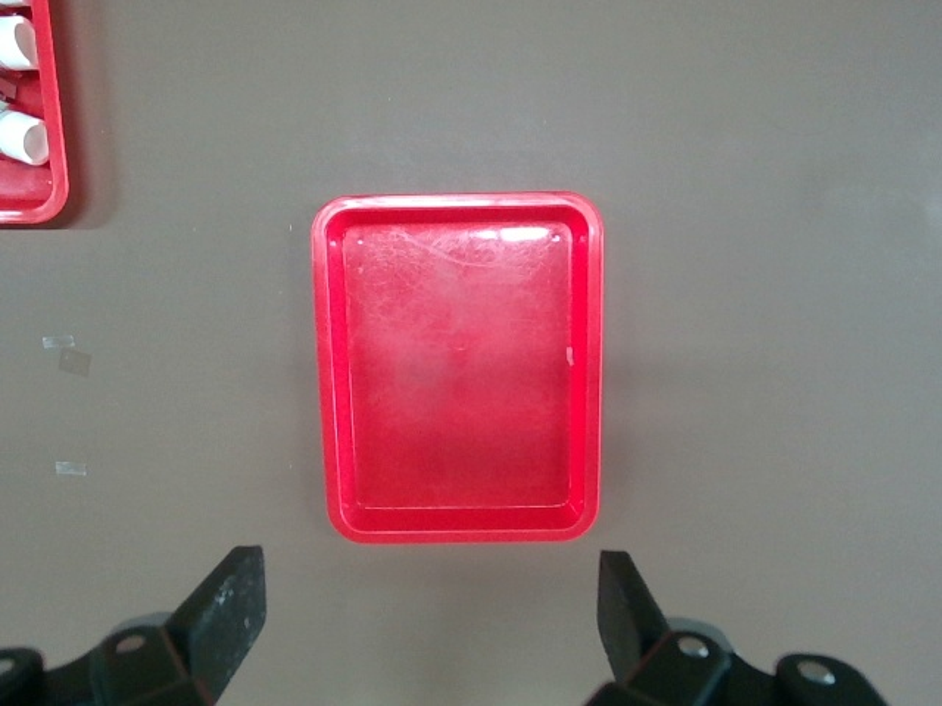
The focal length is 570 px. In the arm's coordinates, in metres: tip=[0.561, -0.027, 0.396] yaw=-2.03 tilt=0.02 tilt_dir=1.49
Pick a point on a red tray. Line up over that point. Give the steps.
Red tray: at (459, 302)
Spot straight below the gripper: (467, 365)
Offset right in the picture ≈ -0.006 m
Offset up in the picture ≈ 0.063 m
Picture right, in the arm's axes = (cos(yaw), sin(yaw)) = (cos(-2.03), sin(-2.03)) = (-0.443, -0.896)
Picture up, in the arm's axes = (-sin(yaw), cos(yaw)) = (0.896, -0.443)
Move = offset right × picture right + offset up × picture up = -0.006 × (-0.443, -0.896) + 0.063 × (0.896, -0.443) = (0.059, -0.023) m
Target = tip + move = (0.561, -0.027) + (0.059, -0.023) = (0.620, -0.050) m
Distance to move = √(0.059² + (-0.023)²) = 0.063 m
Lined up already (within 0.02 m)? 0.063 ≥ 0.02, so no
